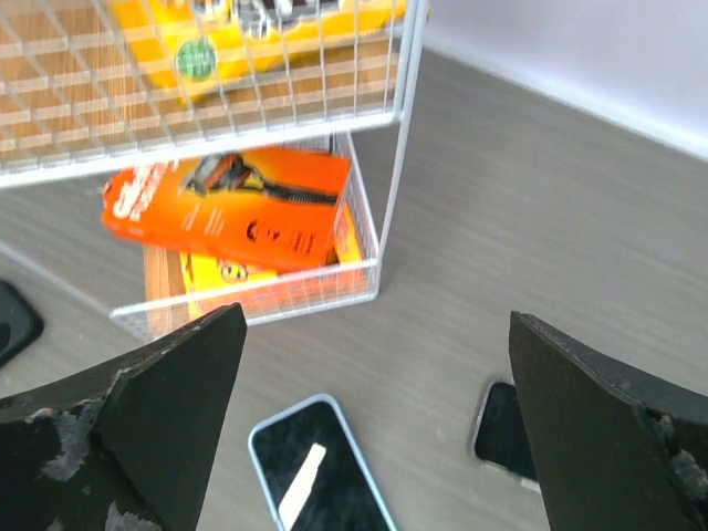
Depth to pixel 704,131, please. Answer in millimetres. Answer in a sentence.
Its depth is about 490mm.
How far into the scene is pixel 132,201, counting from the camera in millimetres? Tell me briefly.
385mm.
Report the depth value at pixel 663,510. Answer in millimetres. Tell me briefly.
Roughly 67mm.
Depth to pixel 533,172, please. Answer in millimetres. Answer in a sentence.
Its depth is about 482mm.
